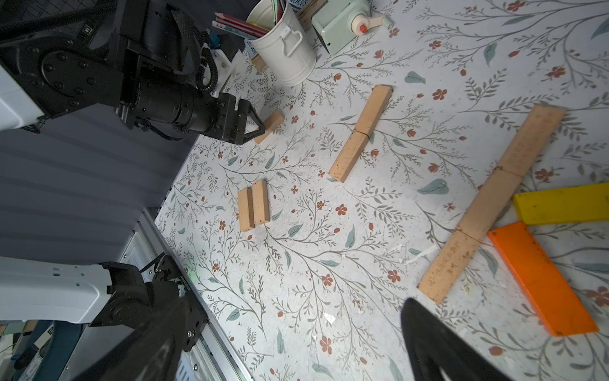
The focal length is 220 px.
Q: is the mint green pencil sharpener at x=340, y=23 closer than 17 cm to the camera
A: Nope
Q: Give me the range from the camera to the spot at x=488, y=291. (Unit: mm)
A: 232 mm or so.
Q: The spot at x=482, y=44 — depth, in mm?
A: Depth: 297 mm.
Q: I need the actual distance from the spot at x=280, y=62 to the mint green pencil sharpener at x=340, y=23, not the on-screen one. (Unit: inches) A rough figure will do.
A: Roughly 5 in in a straight line.
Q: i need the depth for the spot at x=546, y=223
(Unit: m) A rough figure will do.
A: That's 0.22 m.
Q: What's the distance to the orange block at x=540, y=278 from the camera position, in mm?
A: It's 207 mm away.
